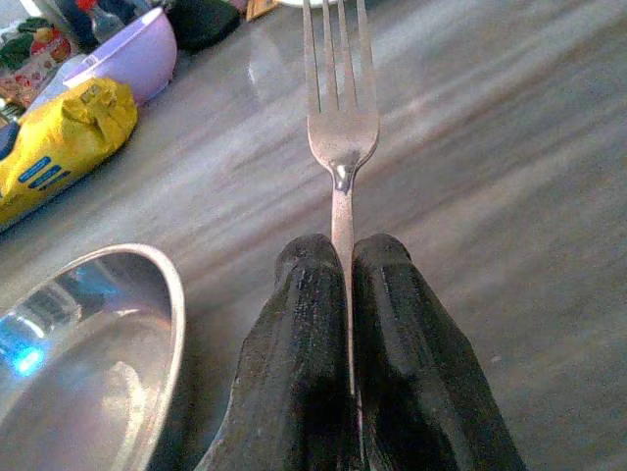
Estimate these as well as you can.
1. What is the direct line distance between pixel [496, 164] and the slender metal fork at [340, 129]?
57 millimeters.
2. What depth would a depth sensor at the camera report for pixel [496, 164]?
142 millimeters.
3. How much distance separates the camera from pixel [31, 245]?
332 millimeters.
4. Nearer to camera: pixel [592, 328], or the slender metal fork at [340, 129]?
Pixel [592, 328].
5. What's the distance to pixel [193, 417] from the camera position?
136 millimeters.
